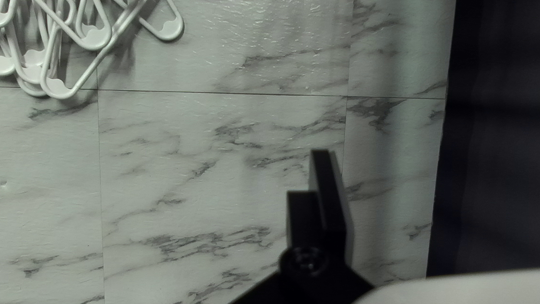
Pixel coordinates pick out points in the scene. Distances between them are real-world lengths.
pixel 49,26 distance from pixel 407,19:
444 millimetres
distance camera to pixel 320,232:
111 millimetres
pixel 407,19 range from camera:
663 millimetres
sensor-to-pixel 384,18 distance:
651 millimetres
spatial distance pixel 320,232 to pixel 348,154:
562 millimetres
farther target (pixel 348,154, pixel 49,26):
pixel 348,154
